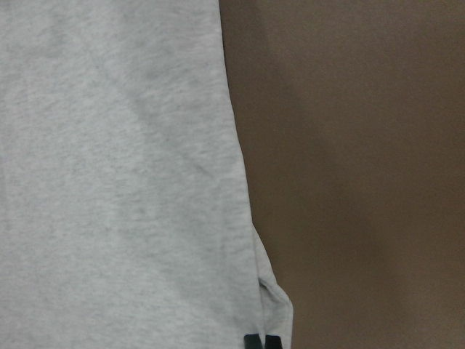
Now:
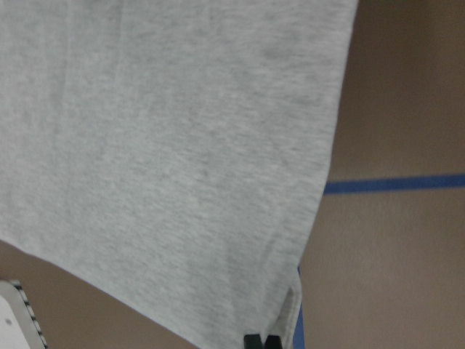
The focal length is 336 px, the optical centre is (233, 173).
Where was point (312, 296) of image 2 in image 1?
out of view
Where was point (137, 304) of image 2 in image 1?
out of view
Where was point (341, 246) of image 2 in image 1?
out of view
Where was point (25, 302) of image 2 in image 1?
out of view
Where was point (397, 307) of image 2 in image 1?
out of view
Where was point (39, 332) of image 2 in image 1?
out of view
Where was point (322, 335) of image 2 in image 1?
out of view
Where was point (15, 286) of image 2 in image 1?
out of view
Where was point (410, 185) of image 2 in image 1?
out of view
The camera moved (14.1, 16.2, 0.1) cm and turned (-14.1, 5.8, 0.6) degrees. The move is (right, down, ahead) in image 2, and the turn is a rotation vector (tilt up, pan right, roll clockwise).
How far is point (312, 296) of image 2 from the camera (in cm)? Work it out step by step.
In image 1: out of view, so can't triangulate
Depth ≈ 26.7 cm
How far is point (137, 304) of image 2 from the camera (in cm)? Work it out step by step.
In image 1: out of view, so can't triangulate
Depth ≈ 24.4 cm
